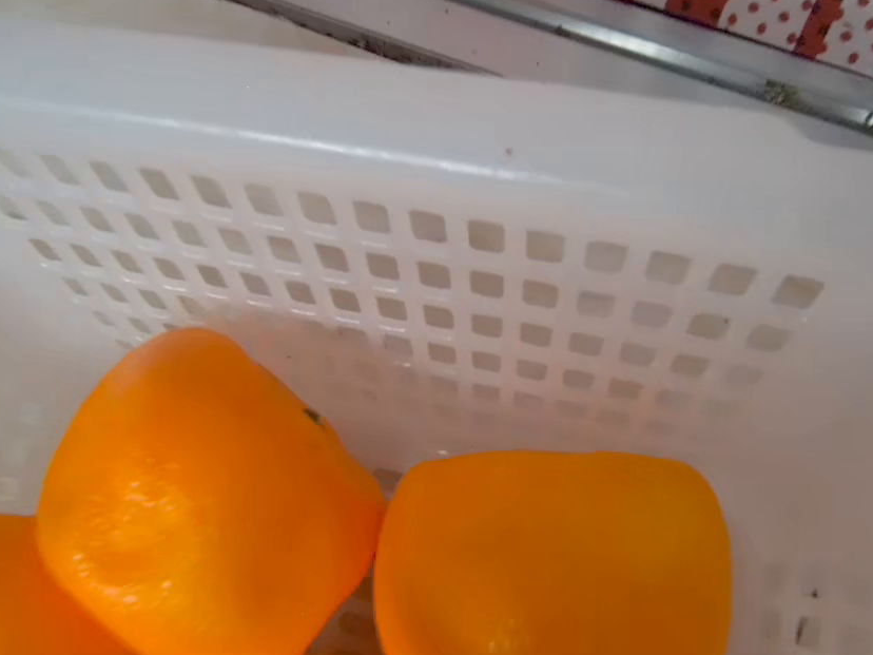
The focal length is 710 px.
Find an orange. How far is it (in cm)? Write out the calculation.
Location: (212, 511)
Edge pixels: (81, 408), (328, 619)
Size in the image = √((328 − 81)² + (619 − 408)²) = 325 px
Physical size ≈ 6.3 cm
Depth = focal length × physical size ÷ size in the image = 710 × 6.3 ÷ 325 = 13.8 cm
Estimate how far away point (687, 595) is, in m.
0.125
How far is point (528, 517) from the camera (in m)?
0.132
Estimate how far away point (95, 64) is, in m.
0.128
